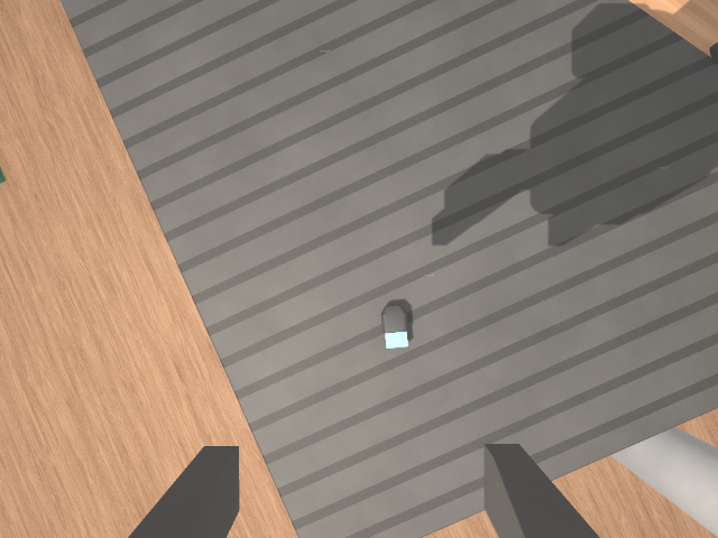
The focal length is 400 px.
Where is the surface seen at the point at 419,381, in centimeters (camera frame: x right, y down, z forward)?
(4.9, 9.2, 32.6)

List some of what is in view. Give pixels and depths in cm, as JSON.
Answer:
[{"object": "plug", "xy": [395, 326], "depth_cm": 31.2}]

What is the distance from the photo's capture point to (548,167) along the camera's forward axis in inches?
12.82

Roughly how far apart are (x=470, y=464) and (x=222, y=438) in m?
0.946

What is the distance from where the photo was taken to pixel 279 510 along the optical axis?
1.080 meters

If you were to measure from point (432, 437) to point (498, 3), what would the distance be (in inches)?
14.23

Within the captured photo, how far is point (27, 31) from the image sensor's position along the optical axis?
44.67 inches

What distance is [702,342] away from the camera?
1.044 feet

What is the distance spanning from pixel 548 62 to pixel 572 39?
0.089 ft

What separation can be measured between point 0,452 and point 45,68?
1.086 m

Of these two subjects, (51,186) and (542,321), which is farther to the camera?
(51,186)

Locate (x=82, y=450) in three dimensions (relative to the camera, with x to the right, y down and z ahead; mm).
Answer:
(-766, 502, 1105)

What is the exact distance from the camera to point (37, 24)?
113.4 centimetres

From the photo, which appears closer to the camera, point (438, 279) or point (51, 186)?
point (438, 279)

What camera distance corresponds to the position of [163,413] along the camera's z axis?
3.603ft

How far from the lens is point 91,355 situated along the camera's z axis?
1.109 m

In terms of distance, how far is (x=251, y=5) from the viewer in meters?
0.338
